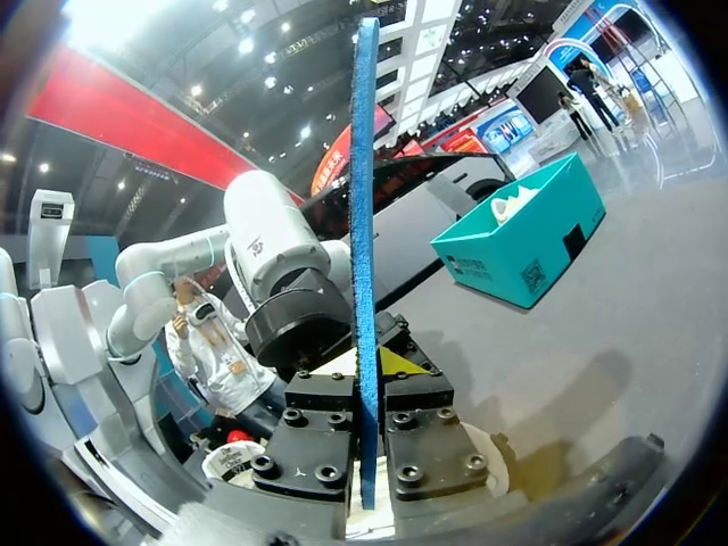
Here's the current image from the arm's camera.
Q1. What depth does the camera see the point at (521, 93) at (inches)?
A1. 179 inches

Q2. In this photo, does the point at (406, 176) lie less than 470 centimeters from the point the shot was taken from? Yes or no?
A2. yes

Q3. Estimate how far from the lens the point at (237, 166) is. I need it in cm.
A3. 487 centimeters

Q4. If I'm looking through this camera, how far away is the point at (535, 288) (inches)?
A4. 12 inches

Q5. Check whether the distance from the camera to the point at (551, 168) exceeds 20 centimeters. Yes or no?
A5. yes

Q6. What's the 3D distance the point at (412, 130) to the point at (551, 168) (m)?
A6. 7.12 meters

